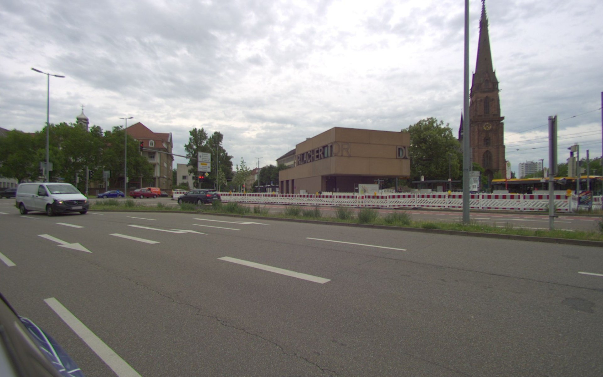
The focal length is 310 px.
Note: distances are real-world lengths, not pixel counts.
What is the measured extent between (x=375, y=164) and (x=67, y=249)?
95.4ft

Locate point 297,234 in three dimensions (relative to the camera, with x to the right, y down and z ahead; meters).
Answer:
(0.02, 1.46, 9.91)

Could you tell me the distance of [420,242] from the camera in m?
8.12

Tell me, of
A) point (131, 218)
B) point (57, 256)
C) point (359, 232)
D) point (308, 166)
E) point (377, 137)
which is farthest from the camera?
point (308, 166)

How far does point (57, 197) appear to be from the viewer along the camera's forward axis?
18.0 metres

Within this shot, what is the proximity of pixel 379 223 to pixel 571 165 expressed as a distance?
64.4ft

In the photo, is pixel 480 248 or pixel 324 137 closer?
pixel 480 248

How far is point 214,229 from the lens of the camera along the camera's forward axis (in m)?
11.4

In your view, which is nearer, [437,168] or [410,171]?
[410,171]

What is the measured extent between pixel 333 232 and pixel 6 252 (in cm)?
889

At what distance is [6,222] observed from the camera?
14941 mm

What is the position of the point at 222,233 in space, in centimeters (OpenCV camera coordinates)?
(-247, 149, 1036)

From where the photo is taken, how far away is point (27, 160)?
261 feet

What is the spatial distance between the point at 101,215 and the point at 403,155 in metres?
28.4

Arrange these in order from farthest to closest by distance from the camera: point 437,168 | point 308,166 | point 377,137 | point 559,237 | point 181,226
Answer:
point 437,168
point 308,166
point 377,137
point 181,226
point 559,237

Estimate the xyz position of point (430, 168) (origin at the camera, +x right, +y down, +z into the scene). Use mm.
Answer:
(34111, -4600, 79919)

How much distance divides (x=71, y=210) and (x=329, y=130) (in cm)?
2303

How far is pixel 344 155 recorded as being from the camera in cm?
3200

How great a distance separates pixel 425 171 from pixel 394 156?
5115 centimetres

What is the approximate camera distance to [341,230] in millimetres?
10809

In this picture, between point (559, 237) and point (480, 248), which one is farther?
point (559, 237)

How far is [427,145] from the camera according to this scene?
79.5 m

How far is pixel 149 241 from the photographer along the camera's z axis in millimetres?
9074
